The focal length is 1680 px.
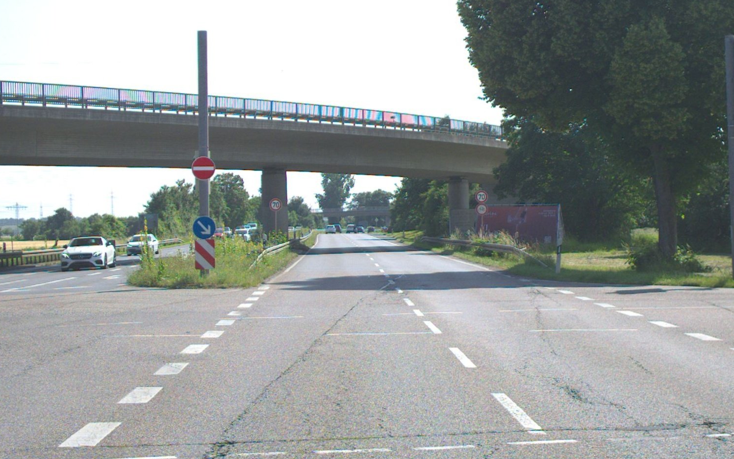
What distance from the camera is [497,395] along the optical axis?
15081mm

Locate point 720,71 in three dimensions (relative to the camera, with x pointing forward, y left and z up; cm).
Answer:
(5205, -1095, 486)

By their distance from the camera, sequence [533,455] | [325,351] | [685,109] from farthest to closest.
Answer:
[685,109] > [325,351] > [533,455]

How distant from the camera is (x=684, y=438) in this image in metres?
12.2

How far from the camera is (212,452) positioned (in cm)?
1131

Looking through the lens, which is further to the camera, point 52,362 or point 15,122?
point 15,122

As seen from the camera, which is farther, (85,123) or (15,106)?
(85,123)

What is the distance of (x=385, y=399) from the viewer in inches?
582

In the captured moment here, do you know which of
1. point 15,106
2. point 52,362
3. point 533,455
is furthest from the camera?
point 15,106

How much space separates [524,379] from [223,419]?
13.9 ft

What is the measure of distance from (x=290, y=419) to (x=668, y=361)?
6875 mm

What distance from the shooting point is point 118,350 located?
20.6 meters

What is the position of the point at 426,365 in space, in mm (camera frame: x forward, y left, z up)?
(18566, -655, -1489)

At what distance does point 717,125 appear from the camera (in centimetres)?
5312

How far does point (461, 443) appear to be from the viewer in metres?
11.8

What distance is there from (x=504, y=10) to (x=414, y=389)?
125 ft

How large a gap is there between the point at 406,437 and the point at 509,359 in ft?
24.0

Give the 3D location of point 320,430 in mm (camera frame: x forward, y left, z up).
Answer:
(12434, 341, -1482)

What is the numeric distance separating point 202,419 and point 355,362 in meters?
5.70

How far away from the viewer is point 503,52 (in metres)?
52.6

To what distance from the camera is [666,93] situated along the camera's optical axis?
163ft

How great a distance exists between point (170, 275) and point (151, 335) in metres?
19.4
